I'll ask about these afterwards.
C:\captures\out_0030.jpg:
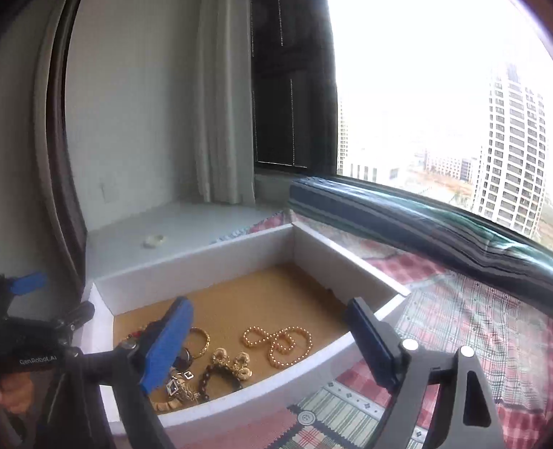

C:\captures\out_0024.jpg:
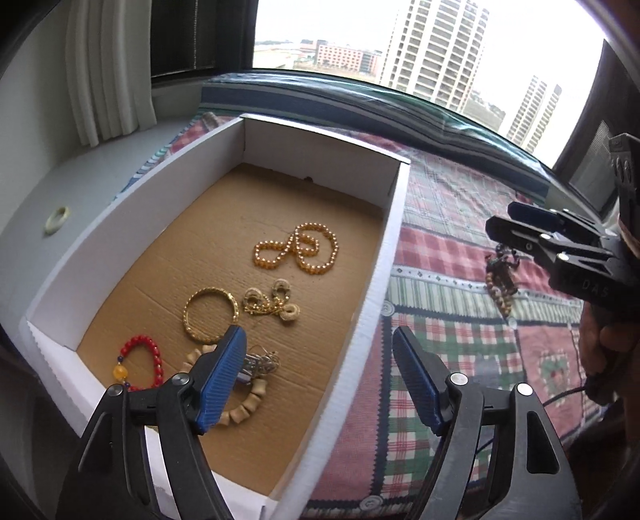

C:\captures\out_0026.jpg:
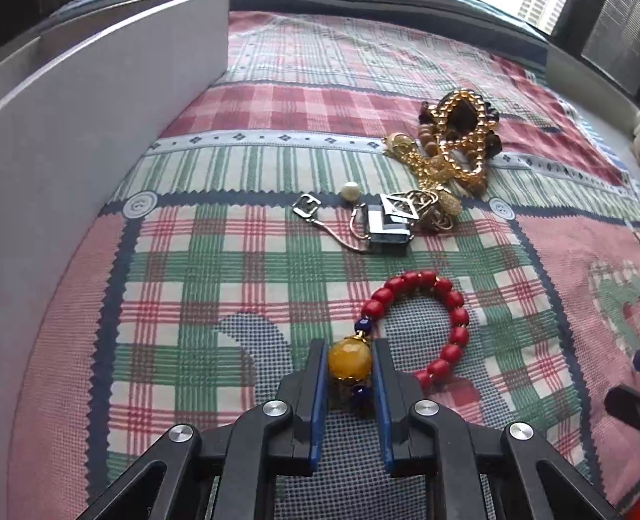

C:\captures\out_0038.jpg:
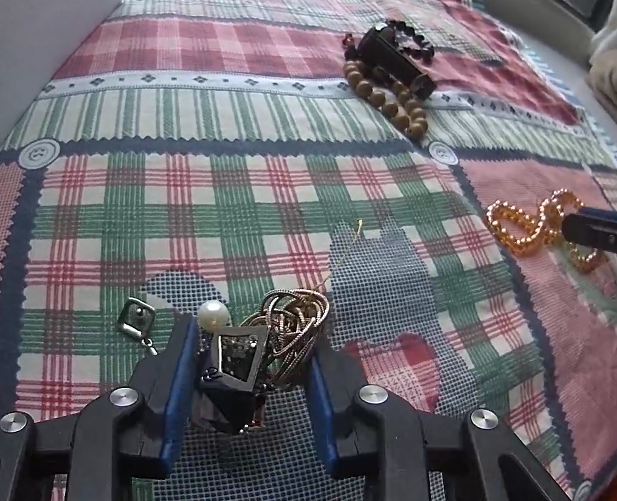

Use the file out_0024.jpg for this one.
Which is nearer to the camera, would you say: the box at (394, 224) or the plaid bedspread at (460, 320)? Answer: box
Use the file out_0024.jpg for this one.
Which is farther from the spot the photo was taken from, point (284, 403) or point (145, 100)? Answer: point (145, 100)
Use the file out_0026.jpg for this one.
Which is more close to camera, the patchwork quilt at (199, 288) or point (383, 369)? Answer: point (383, 369)
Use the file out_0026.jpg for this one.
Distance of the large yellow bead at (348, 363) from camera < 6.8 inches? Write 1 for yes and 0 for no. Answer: 1
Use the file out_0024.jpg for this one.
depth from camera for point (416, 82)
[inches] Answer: 22.7
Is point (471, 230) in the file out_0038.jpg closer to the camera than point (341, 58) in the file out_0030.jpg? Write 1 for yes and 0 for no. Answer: 1
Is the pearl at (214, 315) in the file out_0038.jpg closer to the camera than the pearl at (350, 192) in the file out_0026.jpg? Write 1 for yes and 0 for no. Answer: 1
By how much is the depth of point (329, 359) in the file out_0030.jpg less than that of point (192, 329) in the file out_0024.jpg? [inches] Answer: 2.1
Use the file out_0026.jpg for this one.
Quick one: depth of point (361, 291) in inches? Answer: 5.8
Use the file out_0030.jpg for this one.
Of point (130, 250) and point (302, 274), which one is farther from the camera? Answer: point (130, 250)
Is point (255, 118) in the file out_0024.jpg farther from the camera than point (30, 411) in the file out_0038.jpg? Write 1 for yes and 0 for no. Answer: 1
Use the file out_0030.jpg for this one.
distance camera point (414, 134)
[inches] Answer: 23.1
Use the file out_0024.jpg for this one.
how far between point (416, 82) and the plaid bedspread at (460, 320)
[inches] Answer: 28.3
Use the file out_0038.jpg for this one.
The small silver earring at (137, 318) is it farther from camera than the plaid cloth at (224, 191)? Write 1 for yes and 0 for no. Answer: 0
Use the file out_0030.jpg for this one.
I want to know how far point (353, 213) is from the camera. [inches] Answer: 25.5
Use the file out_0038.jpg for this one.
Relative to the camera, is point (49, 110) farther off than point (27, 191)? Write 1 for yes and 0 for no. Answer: 1
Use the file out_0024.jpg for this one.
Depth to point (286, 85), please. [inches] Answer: 20.5
